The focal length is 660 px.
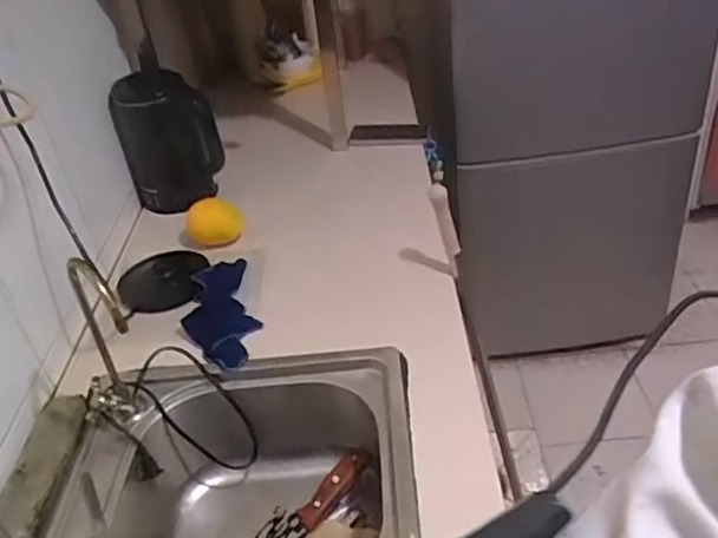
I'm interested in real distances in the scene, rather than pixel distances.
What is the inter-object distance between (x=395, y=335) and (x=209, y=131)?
0.65m

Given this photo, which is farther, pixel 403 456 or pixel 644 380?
pixel 644 380

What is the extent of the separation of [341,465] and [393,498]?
165 mm

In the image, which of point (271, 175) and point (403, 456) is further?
point (271, 175)

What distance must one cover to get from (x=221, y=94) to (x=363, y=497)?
3.757ft

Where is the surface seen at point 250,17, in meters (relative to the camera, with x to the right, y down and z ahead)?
(-0.226, -0.527, 1.384)

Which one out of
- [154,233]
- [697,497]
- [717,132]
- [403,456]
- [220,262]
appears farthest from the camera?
[717,132]

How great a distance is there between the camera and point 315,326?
1513mm

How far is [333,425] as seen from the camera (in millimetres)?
860

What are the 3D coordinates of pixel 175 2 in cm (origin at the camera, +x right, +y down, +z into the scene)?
(-39.2, -56.9, 141.4)

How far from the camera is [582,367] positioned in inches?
64.39

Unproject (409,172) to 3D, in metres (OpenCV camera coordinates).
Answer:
(0.097, -0.186, 1.279)

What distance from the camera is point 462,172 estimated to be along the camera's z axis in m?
1.47

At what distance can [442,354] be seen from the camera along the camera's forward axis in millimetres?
1512

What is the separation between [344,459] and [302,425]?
2.75 inches

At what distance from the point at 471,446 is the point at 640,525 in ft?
4.50

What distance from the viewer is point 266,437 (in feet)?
2.84

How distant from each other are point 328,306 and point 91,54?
70.9 centimetres

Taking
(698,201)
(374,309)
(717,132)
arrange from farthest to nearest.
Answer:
(698,201) > (717,132) > (374,309)

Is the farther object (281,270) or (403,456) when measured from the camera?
(281,270)

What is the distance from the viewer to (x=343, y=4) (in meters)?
1.62

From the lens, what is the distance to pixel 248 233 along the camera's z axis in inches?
41.88

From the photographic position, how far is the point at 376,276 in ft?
4.78
